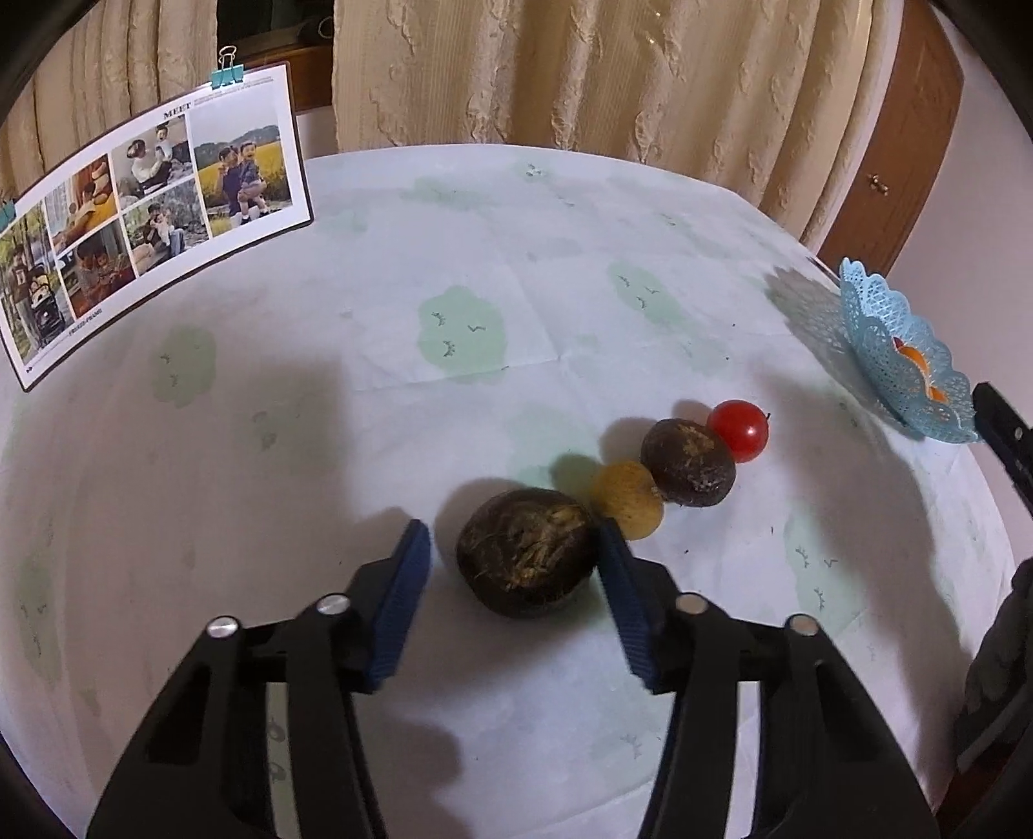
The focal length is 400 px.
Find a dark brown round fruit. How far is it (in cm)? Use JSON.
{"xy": [525, 548], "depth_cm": 10.6}
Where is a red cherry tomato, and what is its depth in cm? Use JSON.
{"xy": [740, 423], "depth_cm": 14.7}
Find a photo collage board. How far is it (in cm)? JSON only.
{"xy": [213, 193], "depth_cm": 18.5}
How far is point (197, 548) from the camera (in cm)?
10.7
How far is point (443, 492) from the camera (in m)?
0.14
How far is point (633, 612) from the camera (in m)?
0.08
